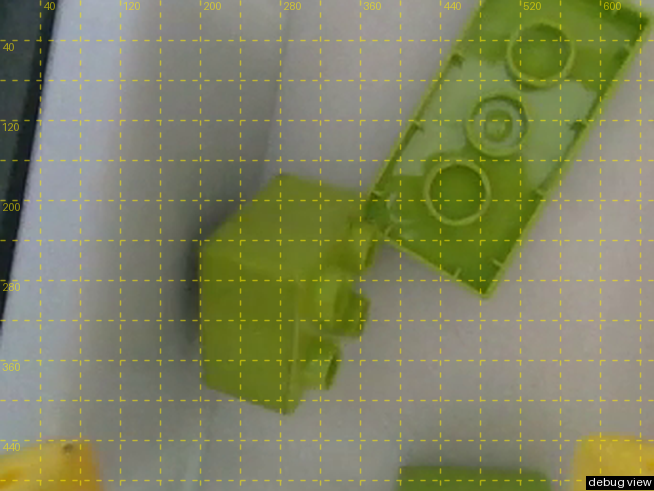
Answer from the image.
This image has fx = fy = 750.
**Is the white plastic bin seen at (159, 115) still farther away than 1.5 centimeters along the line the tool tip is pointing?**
Yes

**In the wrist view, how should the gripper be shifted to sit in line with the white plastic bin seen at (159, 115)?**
2.4 centimeters left and 3.5 centimeters up to line up with the white plastic bin seen at (159, 115).

